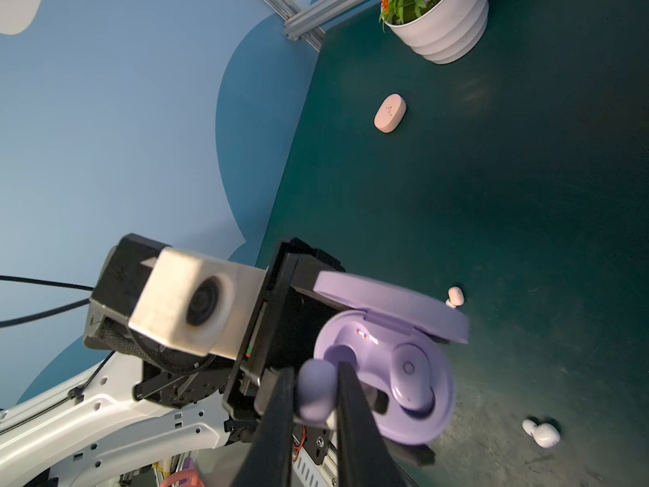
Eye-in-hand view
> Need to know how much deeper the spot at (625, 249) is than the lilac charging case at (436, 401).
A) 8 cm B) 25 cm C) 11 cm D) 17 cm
D
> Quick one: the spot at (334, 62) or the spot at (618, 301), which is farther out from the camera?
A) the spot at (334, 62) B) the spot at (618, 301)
A
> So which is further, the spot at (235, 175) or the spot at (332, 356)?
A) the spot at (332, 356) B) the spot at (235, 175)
B
